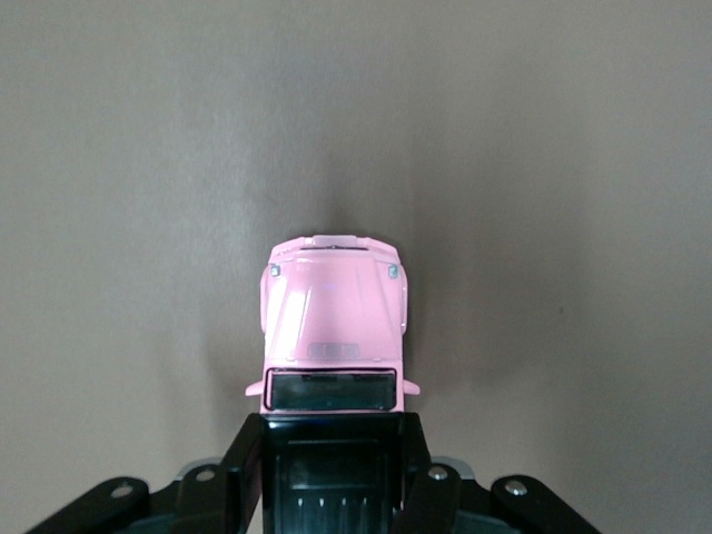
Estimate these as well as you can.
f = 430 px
**Question:** From the camera, how far is the spot at <553, 231>, in inches? Return JSON.
**Answer:** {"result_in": 6.8}

**Question:** Report the depth value at the spot at <441, 189>. Report lengths in inches. Return JSON.
**Answer:** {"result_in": 6.7}

**Question:** What's the depth to the spot at <258, 354>, in inches? Return JSON.
**Answer:** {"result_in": 6.9}

**Question:** I'd like to know how much farther the spot at <15, 272> is than the spot at <285, 332> from where the camera is. Report lengths in inches. Return JSON.
**Answer:** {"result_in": 1.1}

**Question:** Find the depth of the spot at <502, 264>. Report lengths in inches. Return JSON.
**Answer:** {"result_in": 6.9}

**Question:** From this vantage point, how far off is the spot at <313, 304>, in inches? Return JSON.
**Answer:** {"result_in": 5.5}

**Question:** How long would a straight line from the spot at <313, 304> to the spot at <553, 231> be, in inches? Return JSON.
**Answer:** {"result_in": 4.0}

**Question:** Estimate the distance that separates the spot at <441, 189> and the spot at <285, 332>. Report lengths in inches. Return JSON.
**Answer:** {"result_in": 3.2}

